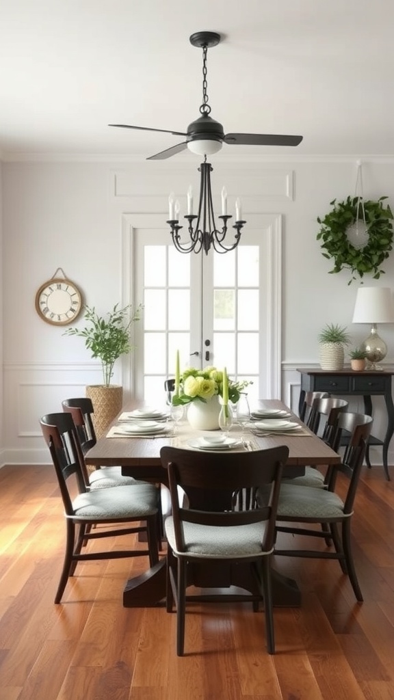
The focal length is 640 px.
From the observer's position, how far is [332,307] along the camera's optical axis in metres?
5.94

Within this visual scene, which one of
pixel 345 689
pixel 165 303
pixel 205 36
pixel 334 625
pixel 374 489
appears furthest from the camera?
pixel 165 303

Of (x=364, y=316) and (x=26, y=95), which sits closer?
(x=26, y=95)

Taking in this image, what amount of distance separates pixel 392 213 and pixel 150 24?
3396mm

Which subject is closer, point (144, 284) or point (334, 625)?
point (334, 625)

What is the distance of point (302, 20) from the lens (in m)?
3.20

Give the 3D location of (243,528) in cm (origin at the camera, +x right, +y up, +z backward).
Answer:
(19, -75, -268)

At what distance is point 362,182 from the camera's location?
5891 millimetres

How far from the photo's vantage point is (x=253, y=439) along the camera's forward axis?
312 cm

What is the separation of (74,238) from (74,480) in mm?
2187

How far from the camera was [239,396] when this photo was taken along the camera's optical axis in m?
3.37

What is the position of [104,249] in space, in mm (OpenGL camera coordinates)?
(-847, 928, -5902)

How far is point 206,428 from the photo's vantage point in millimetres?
3398

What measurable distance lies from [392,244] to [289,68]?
8.30 ft

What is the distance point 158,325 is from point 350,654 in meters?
3.85

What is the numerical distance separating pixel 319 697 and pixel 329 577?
111cm

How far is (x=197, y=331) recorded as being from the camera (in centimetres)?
594

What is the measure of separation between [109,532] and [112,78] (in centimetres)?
270

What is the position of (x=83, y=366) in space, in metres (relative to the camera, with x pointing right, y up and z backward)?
(-1.05, -0.15, -5.92)

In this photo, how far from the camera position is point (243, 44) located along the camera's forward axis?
344 cm

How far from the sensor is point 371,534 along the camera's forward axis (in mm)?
3963

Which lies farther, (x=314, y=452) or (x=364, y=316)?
(x=364, y=316)

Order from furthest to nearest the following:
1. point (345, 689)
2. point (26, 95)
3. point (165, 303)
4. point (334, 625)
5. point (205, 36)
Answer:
point (165, 303) → point (26, 95) → point (205, 36) → point (334, 625) → point (345, 689)
